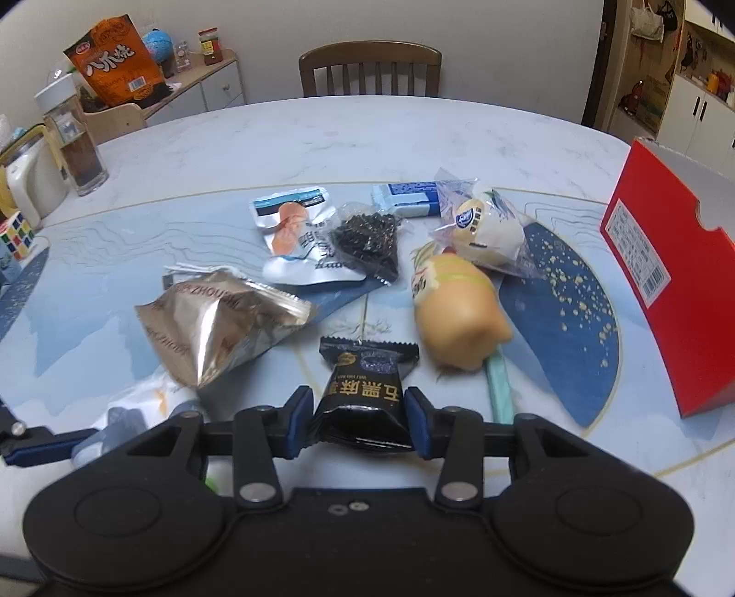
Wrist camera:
How wide is the yellow toy @ <455, 312>, for grasping purposes? [centimetres]

4.6

Distance between the yellow toy @ <455, 312> and the wooden chair @ <370, 53> please
[centimetres]

103.2

Between the gold foil bag @ <216, 322> and the bread packet @ <483, 230>, which is further from where the shot was taken?

bread packet

Which is further into the scene, the small black snack packet @ <365, 391> or the wooden chair @ <370, 53>?

wooden chair

